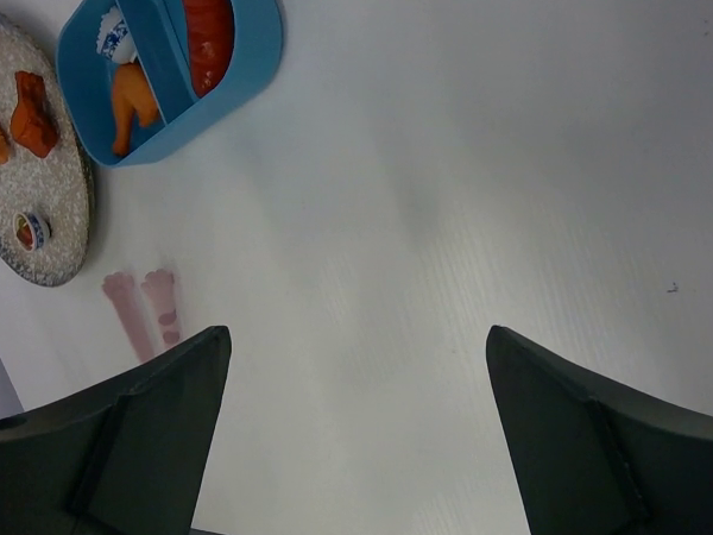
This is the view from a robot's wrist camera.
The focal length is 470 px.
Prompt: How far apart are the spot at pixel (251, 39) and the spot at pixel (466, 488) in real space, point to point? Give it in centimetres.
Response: ~30.1 centimetres.

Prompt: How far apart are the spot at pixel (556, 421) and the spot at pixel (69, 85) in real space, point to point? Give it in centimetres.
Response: ~39.7 centimetres.

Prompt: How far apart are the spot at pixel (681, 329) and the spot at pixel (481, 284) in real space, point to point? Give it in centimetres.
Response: ~9.5 centimetres.

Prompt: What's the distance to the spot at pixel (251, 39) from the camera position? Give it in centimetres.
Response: ~25.6 centimetres.

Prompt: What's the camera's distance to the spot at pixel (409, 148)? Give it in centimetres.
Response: ~25.8 centimetres.

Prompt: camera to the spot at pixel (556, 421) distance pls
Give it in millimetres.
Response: ~96 millimetres.

